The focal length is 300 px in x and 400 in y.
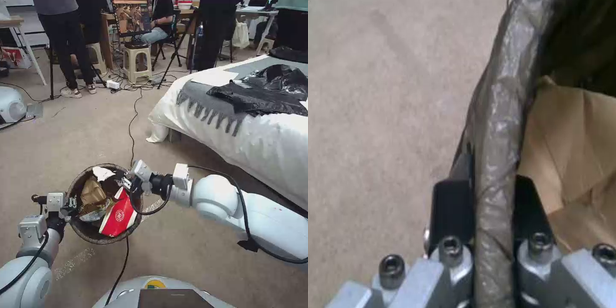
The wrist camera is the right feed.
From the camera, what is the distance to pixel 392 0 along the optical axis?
1.175 metres

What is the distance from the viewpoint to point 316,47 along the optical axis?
40.37 inches

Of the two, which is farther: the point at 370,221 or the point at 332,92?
the point at 332,92

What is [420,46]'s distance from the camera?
0.994 m

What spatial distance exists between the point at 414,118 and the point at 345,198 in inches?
9.40

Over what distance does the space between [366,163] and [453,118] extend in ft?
0.778

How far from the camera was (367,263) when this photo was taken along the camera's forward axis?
581 millimetres

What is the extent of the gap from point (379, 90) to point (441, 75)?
0.605 ft

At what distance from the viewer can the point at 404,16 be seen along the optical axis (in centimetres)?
110.4

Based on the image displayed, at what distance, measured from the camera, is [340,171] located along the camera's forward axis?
0.717 meters

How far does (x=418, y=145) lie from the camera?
2.464 feet

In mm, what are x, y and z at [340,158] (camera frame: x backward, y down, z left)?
(-741, 8, 302)

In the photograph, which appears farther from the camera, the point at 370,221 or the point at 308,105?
the point at 308,105

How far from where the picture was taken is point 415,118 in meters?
0.806

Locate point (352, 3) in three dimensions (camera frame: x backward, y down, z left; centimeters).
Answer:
(-118.2, -44.3, 43.2)

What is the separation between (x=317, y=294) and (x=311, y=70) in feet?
1.972

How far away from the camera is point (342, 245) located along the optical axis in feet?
1.995

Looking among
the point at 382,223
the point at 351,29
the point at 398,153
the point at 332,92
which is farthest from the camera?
the point at 351,29

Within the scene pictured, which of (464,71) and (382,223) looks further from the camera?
(464,71)

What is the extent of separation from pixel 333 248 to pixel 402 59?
518mm

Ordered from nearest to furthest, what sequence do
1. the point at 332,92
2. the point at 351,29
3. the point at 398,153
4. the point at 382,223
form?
the point at 382,223 → the point at 398,153 → the point at 332,92 → the point at 351,29

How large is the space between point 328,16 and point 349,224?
30.09 inches

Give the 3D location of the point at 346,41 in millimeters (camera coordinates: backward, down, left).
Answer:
(-1035, -290, 397)
